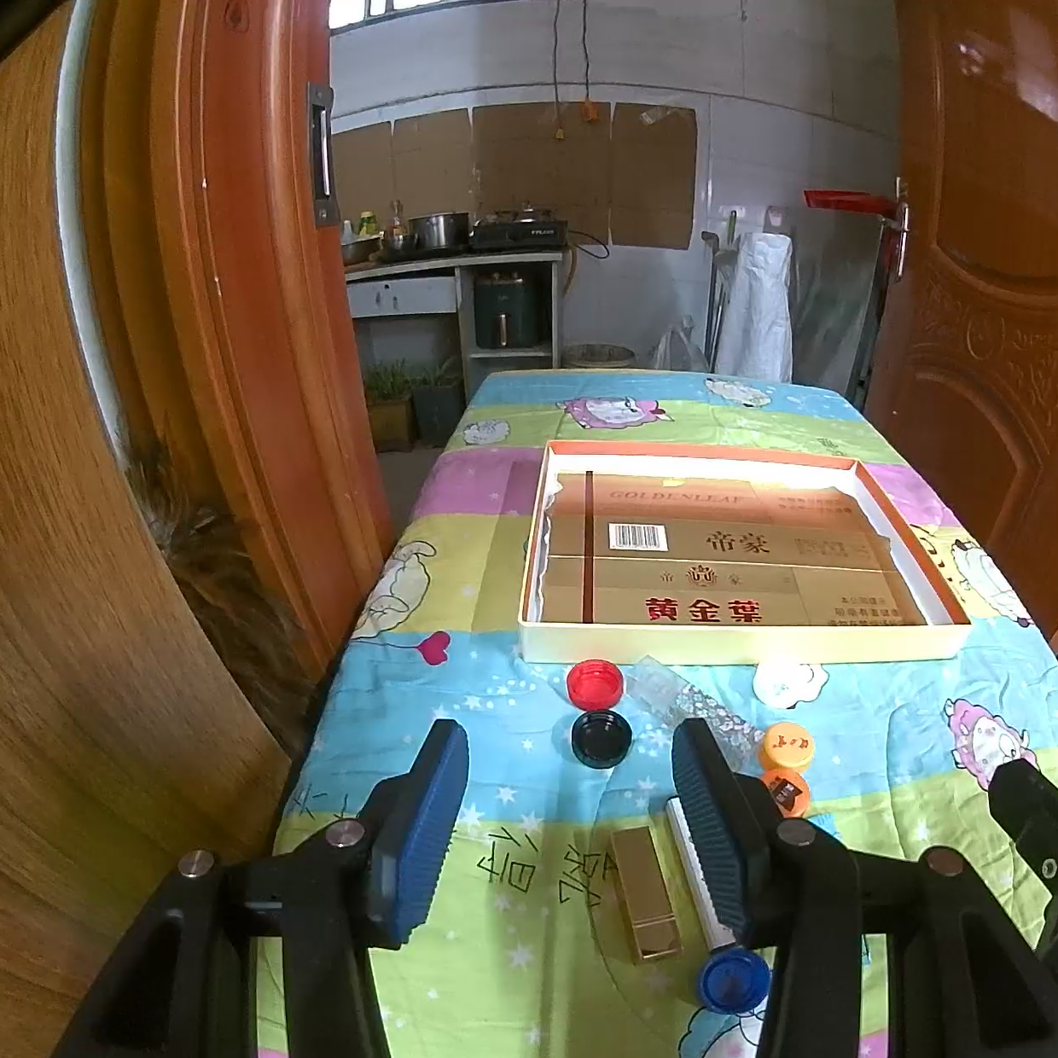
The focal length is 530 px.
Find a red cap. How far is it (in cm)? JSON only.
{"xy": [594, 684], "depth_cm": 28.4}
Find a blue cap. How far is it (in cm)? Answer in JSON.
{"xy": [735, 979], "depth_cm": 16.4}
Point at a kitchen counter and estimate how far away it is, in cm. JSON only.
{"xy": [451, 264], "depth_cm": 142.3}
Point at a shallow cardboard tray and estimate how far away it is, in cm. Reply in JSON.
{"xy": [737, 644], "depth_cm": 28.6}
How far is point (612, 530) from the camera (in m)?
0.389
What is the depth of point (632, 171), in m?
1.577
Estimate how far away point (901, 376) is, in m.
0.926
